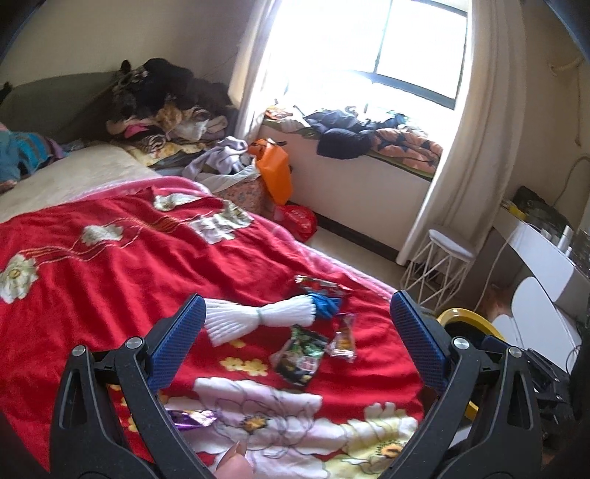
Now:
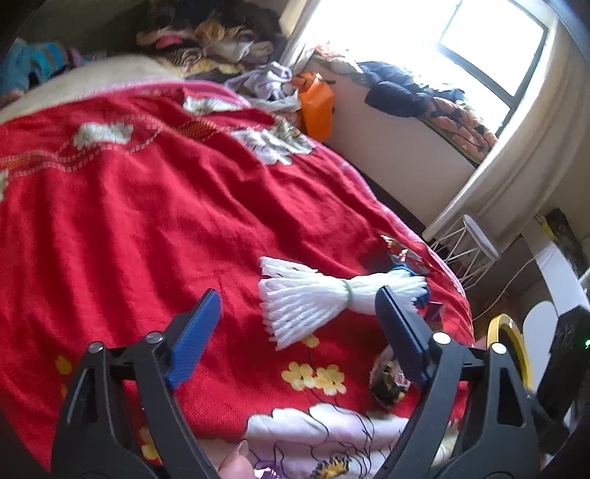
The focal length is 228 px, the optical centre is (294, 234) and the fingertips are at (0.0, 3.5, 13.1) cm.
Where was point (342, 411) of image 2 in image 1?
[261, 385]
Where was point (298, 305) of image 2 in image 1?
[223, 321]
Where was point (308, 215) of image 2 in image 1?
[239, 273]
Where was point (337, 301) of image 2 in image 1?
[250, 319]
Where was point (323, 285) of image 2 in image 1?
[239, 310]
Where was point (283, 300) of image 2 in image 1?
[213, 319]
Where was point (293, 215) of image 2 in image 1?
[228, 274]
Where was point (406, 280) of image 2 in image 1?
[297, 301]
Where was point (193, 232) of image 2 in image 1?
[168, 292]
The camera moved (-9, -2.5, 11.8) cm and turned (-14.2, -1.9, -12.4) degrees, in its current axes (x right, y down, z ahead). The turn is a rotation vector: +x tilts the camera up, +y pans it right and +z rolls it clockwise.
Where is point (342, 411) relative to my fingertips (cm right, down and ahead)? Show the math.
Same point in image 1: (261, 385)
Lens distortion: too large to triangulate
Depth by eye ~ 11.6 cm
Right of the camera ~ 3.2 cm
Down from the camera ~ 11.9 cm
Offset = (right, down, depth) - fingertips = (3.2, 11.9, 11.6) - (0.0, 3.5, 13.1) = (3.2, 8.4, -1.5) cm
Between the fingers? no
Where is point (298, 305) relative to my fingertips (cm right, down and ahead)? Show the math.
Same point in image 1: (223, 321)
Lens distortion: too large to triangulate
Depth by eye ~ 13.9 cm
Right of the camera ~ 0.3 cm
Down from the camera ~ 4.5 cm
Offset = (right, down, depth) - fingertips = (0.3, 4.5, 13.9) - (0.0, 3.5, 13.1) = (0.3, 1.0, 0.8) cm
Between the fingers? maybe
